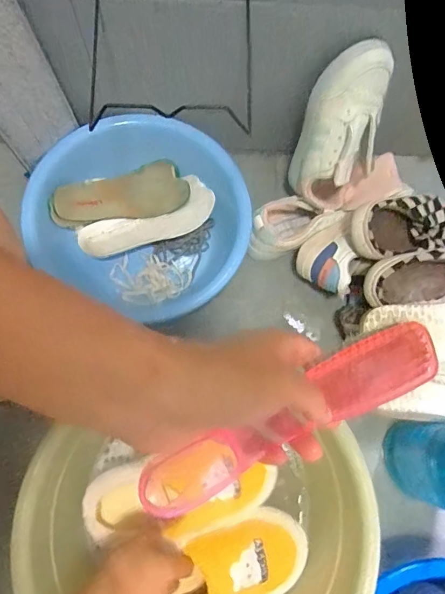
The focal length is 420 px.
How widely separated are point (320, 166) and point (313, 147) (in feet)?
0.096

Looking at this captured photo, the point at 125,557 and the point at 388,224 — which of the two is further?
the point at 388,224

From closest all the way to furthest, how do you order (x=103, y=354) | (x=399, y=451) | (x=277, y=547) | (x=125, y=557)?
(x=103, y=354) → (x=125, y=557) → (x=277, y=547) → (x=399, y=451)

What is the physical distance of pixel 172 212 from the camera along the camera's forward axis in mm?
707

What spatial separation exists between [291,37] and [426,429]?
55.0 centimetres

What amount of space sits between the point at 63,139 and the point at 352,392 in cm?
58.9

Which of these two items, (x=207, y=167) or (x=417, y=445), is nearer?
(x=417, y=445)

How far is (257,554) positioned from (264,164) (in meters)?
0.628

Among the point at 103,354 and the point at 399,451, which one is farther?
the point at 399,451

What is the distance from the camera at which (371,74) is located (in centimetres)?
54.2

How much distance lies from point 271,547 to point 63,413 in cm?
45.7

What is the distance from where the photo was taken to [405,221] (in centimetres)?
65.4

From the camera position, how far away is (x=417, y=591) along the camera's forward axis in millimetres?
537

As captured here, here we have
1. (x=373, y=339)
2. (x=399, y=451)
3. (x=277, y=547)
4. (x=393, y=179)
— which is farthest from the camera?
(x=393, y=179)

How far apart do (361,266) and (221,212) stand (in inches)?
9.79

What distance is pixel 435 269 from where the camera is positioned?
2.032ft

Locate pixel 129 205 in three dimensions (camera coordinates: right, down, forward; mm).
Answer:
(-157, -154, 700)

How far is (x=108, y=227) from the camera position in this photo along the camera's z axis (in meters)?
0.694

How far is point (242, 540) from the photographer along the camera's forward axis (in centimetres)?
51.7

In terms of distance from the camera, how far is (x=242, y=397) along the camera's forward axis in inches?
7.40

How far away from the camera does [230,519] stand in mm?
544

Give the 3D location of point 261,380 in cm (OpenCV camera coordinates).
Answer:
(1.8, 3.8, 18.8)

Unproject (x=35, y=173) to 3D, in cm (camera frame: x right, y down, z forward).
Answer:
(-28.7, -19.0, 63.9)
